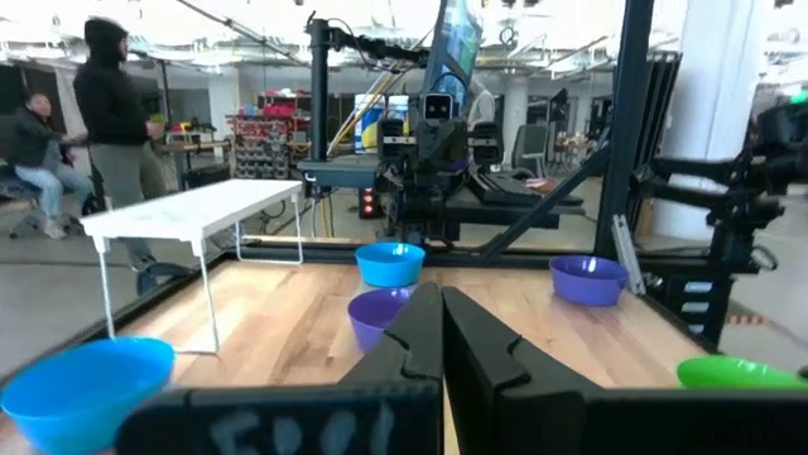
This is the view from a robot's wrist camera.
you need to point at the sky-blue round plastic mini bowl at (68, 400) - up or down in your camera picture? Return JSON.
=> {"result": "down"}
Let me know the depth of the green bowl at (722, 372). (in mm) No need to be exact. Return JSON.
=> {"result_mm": 362}
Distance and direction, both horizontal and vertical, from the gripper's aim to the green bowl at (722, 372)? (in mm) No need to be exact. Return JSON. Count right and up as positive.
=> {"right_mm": 271, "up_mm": -186}
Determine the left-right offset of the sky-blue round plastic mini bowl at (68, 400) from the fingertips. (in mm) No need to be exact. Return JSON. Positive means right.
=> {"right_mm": -296}
